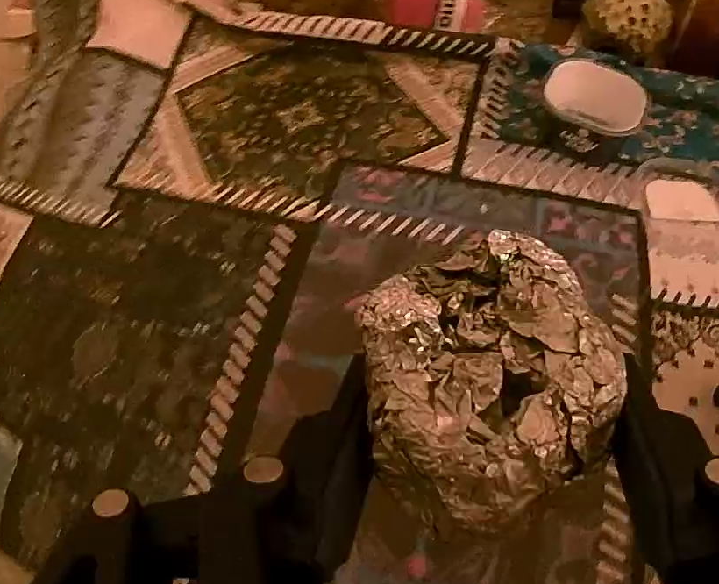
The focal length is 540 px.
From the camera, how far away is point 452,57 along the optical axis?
0.349m

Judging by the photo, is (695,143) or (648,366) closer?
(648,366)

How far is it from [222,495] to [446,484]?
1.48 inches

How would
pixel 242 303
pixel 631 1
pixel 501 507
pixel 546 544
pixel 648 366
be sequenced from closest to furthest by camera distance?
pixel 501 507, pixel 546 544, pixel 648 366, pixel 242 303, pixel 631 1

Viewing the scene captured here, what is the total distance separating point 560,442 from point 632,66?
0.348 metres

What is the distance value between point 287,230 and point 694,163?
274 mm

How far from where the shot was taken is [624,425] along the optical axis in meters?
0.084

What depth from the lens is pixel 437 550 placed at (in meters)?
0.218

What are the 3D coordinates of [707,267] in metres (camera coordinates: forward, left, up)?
(0.269, -0.203, 0.011)

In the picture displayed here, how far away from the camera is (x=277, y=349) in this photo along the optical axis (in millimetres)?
272

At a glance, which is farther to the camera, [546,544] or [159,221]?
[159,221]

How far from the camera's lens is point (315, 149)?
0.333m

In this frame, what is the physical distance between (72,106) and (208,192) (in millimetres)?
146

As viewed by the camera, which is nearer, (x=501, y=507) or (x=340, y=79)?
(x=501, y=507)

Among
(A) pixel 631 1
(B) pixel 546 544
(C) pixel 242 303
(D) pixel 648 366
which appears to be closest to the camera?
(B) pixel 546 544

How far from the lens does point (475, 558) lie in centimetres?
21.4

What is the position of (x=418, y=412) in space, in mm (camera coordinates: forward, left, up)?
(91, -10, -21)

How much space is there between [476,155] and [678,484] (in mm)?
283

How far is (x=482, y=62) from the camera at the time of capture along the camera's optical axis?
1.151 feet

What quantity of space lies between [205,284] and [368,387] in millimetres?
213

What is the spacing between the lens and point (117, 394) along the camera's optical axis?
26.6 centimetres

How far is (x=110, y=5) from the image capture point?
345mm

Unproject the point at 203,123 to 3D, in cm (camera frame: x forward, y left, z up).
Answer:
(35.0, 11.2, 11.1)
